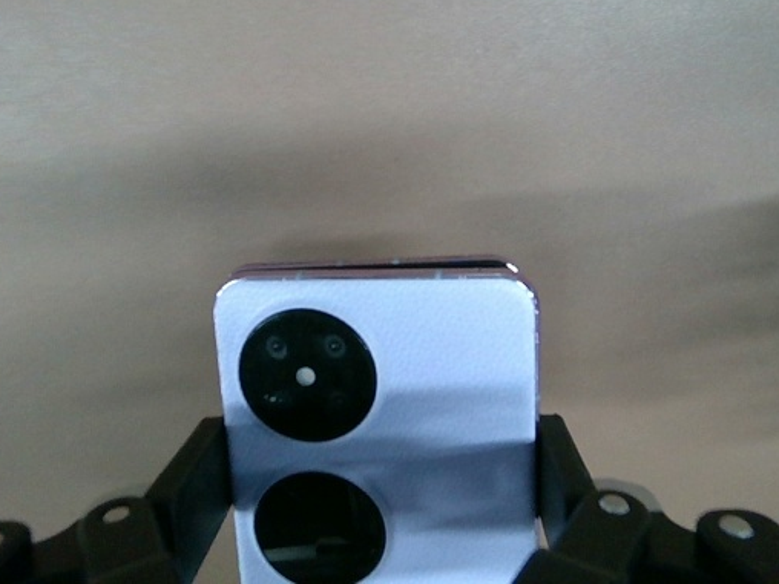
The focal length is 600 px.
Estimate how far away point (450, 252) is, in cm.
22.6
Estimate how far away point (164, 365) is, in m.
0.24
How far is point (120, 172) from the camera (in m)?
0.22
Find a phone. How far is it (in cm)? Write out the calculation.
Position in the image: (376, 383)
Endpoints: (226, 420), (537, 420)
Apparent size = 537 - 226 = 311 px
Actual size ≈ 6.8 cm
Distance = focal length × actual size / apparent size = 600 × 6.8 / 311 = 13.1 cm
